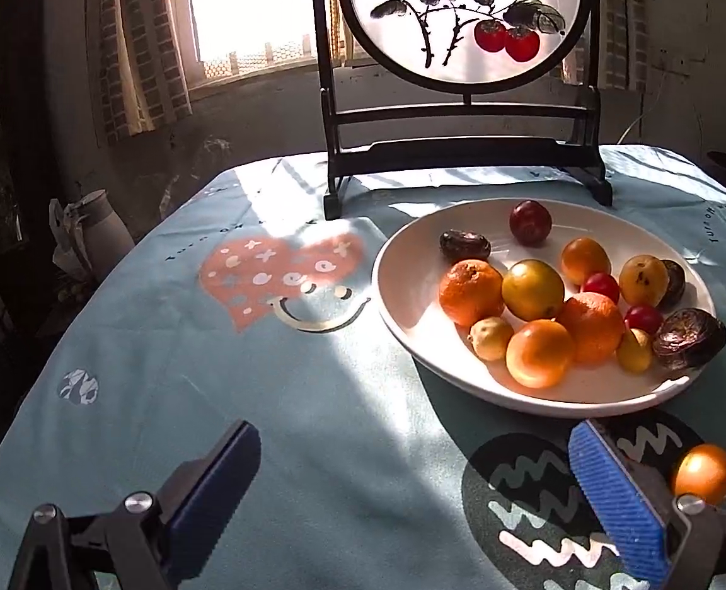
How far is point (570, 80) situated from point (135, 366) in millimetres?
999

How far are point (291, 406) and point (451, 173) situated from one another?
0.42m

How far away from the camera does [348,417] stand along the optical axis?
0.706ft

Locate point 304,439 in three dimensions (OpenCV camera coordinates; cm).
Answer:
(-3.5, 8.0, 20.6)

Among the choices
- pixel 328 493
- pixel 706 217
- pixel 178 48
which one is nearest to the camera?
pixel 328 493

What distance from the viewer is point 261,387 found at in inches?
9.43

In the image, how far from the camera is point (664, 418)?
6.71 inches

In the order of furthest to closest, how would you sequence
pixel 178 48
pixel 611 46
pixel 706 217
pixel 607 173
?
1. pixel 178 48
2. pixel 611 46
3. pixel 607 173
4. pixel 706 217

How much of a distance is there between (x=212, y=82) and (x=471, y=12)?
87.9 cm

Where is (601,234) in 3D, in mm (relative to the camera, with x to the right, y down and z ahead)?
(223, -61, 314)

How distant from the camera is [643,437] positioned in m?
0.16

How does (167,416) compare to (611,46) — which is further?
(611,46)

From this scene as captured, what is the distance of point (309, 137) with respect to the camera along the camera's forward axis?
1.06 meters

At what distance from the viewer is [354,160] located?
1.573 feet

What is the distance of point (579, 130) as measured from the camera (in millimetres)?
445

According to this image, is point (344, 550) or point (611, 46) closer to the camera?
point (344, 550)

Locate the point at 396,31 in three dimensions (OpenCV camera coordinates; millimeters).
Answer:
(30, -328, 400)

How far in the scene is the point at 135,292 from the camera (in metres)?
0.34

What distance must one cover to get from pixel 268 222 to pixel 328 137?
12.6cm

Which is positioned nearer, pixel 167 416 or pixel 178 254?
pixel 167 416

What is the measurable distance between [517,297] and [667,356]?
0.10 metres

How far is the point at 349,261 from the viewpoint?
13.82 inches

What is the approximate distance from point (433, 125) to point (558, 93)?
0.39 metres
